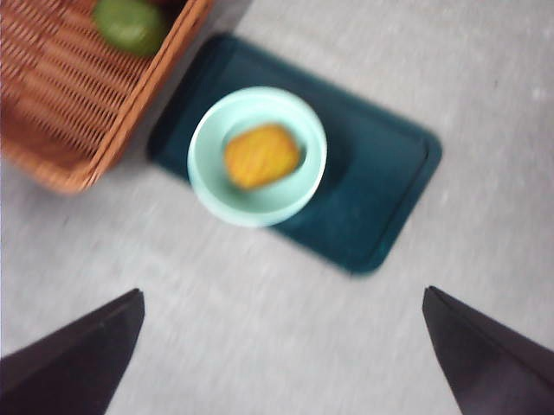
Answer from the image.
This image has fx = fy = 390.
Is the spot at pixel (464, 108) nearer than 20 cm to the camera or not?

nope

What is the depth value of the spot at pixel (424, 102)? Roughly is fine.

Around 39 cm.

Would the spot at pixel (159, 159) be farther from the viewpoint than the spot at pixel (116, 342)?

yep

